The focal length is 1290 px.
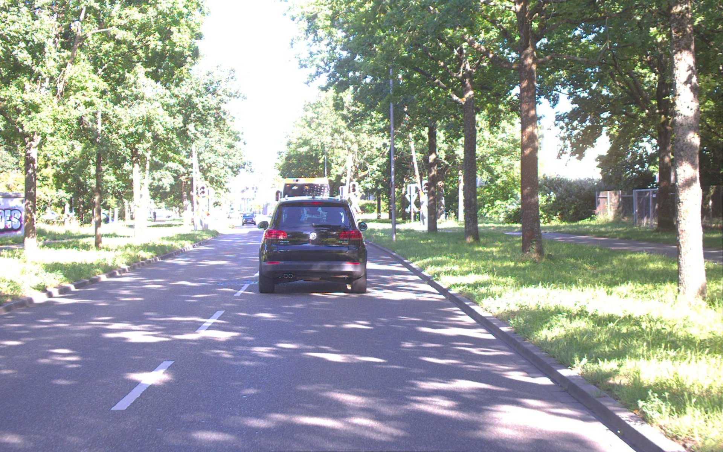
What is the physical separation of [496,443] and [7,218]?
211ft

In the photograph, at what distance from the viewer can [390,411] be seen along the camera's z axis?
9.53 metres

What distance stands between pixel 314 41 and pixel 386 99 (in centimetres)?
935

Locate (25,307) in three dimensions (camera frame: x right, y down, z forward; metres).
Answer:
(-5.34, 1.37, 20.69)

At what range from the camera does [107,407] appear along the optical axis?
9679 millimetres

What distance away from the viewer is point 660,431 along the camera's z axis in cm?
814

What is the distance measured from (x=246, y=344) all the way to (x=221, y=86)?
43.0m

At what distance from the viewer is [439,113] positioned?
44.6m

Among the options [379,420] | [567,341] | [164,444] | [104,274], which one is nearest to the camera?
[164,444]

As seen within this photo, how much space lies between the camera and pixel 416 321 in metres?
16.9

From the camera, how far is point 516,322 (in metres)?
15.6

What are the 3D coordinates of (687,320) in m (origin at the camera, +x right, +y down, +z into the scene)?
(3.73, 1.12, 14.64)

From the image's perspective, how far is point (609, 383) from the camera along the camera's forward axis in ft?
33.4

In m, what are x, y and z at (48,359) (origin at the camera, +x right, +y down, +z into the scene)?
(-3.15, 1.39, 13.11)

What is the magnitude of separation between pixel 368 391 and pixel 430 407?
97cm

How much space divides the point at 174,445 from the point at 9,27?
1375 centimetres

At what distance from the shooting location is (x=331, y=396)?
10317 mm

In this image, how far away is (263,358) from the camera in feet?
41.7

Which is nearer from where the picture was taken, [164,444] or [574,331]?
[164,444]

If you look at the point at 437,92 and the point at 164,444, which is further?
the point at 437,92

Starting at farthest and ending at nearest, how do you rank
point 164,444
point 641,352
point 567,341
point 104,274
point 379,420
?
point 104,274
point 567,341
point 641,352
point 379,420
point 164,444

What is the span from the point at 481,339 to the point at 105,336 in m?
4.49
